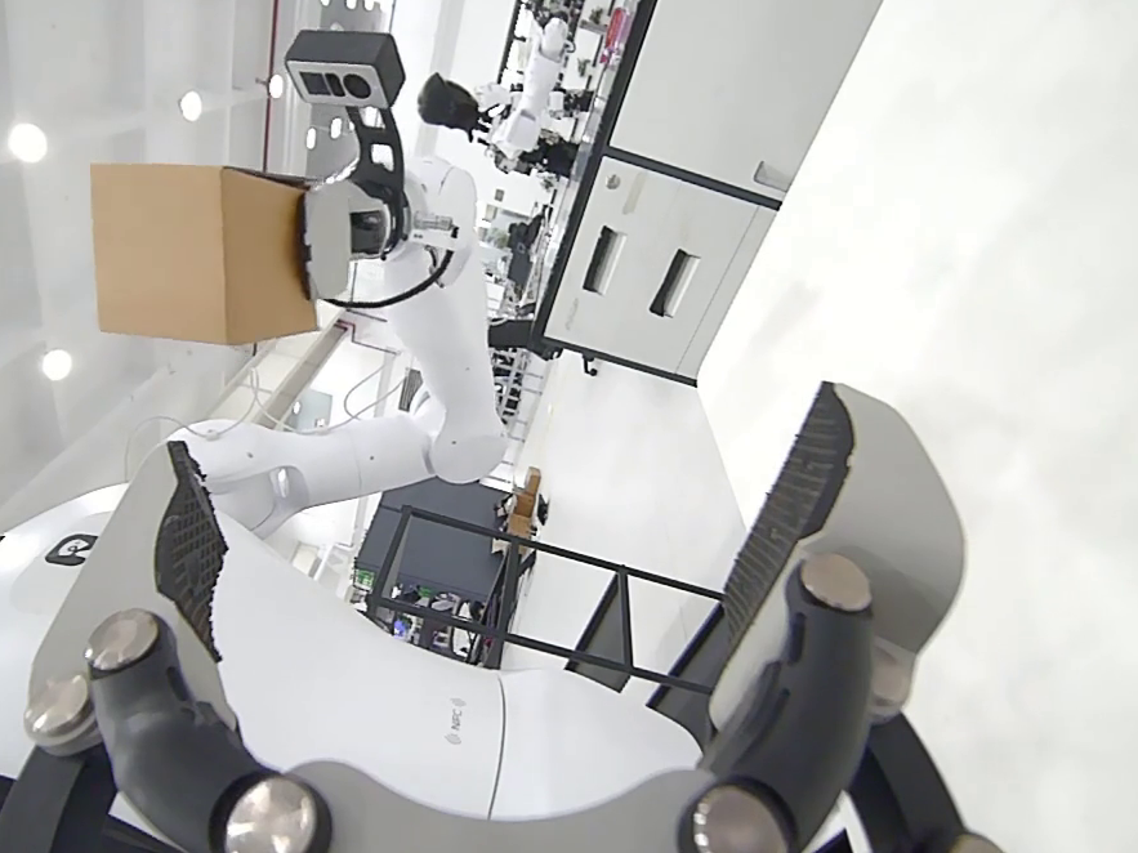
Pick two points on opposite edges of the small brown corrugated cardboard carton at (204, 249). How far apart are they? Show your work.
Actual size: about 7.7 cm
Edge pixels: (204, 166), (204, 340)
Size in the image = 340 - 166 = 174 px
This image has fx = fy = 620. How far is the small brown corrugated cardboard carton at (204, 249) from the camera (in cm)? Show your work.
Depth = focal length * actual size / size in the image = 620 * 7.7 / 174 = 27.4 cm
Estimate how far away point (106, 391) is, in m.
5.19
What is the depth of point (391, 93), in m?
0.37
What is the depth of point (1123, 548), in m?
0.26
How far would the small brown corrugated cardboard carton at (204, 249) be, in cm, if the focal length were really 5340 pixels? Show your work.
Depth = focal length * actual size / size in the image = 5340 * 7.7 / 174 = 236.3 cm
